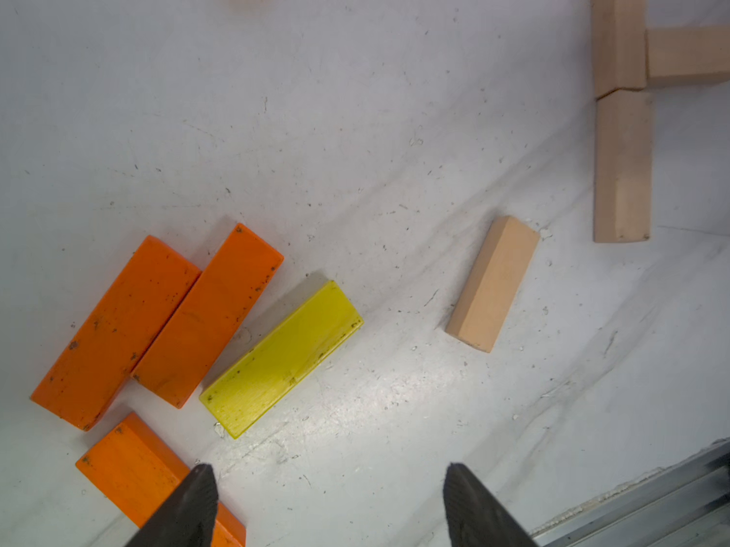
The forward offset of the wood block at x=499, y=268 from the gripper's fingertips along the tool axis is 0.117 meters.
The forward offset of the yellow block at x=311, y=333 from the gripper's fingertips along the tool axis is 0.084 meters.
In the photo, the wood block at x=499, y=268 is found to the right of the gripper.
